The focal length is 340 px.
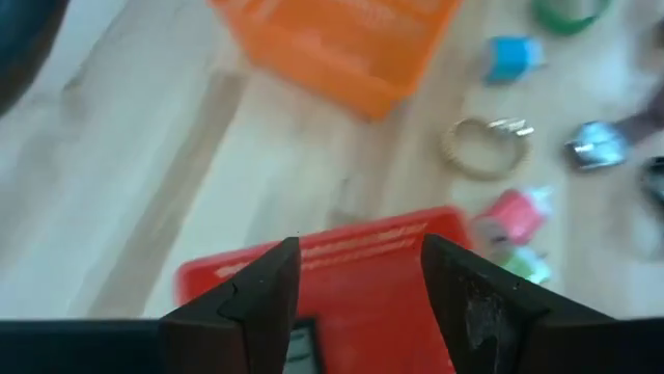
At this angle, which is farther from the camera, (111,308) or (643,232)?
(643,232)

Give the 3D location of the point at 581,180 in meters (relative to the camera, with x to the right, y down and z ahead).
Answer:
(0.197, -0.008, 0.264)

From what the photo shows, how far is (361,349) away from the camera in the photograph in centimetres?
20.8

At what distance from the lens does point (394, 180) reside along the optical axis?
25.2 cm

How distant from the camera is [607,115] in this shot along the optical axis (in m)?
0.289

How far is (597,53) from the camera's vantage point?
313mm

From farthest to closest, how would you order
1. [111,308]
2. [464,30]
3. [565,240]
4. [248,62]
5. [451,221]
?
[464,30] → [248,62] → [565,240] → [111,308] → [451,221]

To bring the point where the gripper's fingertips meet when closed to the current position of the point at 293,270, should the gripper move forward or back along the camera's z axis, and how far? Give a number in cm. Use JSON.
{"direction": "back", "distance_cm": 2.2}

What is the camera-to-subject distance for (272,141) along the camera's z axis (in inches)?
10.02

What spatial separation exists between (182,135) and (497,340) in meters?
0.246

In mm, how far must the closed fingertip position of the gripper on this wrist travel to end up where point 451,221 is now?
94

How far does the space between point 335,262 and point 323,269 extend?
1.0cm

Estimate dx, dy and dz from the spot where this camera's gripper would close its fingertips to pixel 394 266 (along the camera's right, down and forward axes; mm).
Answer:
(31, 32, 116)

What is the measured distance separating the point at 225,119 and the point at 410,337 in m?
0.203

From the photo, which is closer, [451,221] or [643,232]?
[451,221]

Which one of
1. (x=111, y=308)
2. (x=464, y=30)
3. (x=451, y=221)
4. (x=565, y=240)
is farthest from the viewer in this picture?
(x=464, y=30)

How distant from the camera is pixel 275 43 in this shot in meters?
0.242

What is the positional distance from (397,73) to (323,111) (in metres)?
0.074

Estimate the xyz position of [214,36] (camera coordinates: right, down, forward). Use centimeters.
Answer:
(-10.2, -13.0, 28.5)

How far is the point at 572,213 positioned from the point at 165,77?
0.335 metres

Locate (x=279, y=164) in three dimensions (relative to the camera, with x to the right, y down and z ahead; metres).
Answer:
(-0.040, -0.019, 0.249)

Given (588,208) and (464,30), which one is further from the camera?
(464,30)

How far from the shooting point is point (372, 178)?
0.251 metres

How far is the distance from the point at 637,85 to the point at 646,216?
129 millimetres

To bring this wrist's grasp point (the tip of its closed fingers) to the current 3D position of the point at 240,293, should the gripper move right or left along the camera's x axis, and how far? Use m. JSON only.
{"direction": "left", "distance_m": 0.029}

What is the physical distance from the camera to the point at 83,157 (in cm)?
23.8

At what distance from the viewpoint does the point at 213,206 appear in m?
0.234
